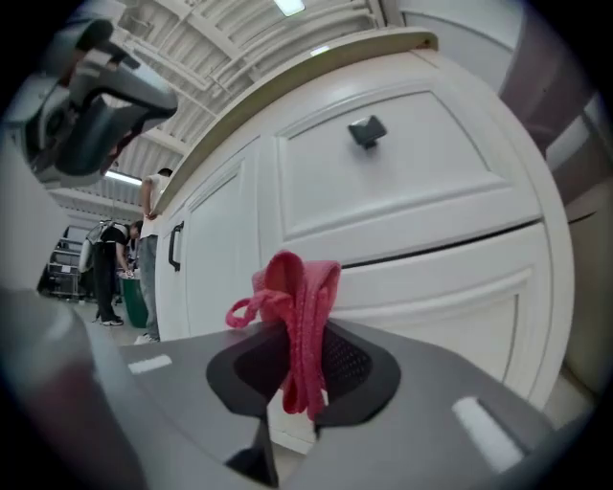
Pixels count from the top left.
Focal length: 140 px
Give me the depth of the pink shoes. Not in the image.
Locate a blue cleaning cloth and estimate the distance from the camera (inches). Can't see any blue cleaning cloth.
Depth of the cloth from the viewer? Around 3.6 inches.
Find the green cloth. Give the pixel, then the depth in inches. Not in frame.
